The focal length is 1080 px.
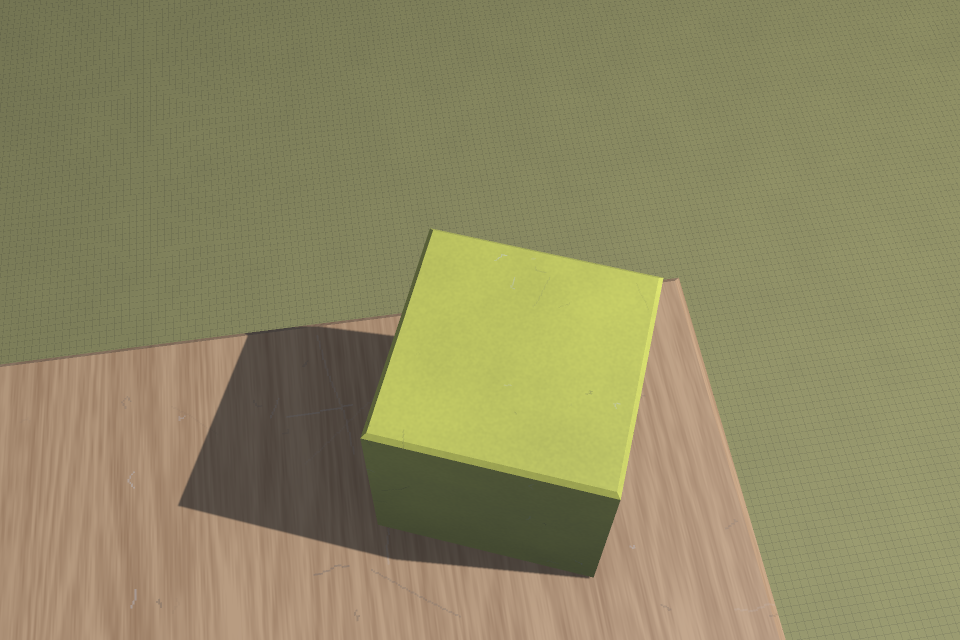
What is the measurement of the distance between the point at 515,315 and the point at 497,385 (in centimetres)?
1.7

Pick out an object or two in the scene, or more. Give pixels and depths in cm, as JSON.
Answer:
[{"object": "block", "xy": [510, 401], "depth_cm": 21.7}]

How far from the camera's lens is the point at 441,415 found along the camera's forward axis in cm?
21.5

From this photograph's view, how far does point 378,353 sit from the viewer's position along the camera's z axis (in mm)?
282

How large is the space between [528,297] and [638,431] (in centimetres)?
6.1

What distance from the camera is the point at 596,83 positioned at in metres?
1.425

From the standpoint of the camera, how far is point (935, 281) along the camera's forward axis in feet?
4.182

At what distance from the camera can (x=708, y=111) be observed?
140.3 centimetres

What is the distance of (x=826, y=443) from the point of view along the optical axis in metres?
1.168

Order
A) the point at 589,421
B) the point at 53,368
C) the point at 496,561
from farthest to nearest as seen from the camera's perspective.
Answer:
the point at 53,368
the point at 496,561
the point at 589,421

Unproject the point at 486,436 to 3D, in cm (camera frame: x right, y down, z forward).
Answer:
(0.1, 2.3, 21.3)

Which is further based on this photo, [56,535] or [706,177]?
[706,177]

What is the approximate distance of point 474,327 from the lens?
22.6 centimetres

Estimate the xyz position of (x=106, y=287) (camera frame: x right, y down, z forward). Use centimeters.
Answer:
(-43.5, -3.8, 125.6)

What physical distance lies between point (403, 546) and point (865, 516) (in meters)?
0.979

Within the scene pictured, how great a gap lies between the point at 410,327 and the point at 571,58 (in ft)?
4.196

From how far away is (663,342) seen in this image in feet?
0.934

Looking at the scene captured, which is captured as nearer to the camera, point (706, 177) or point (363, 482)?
point (363, 482)
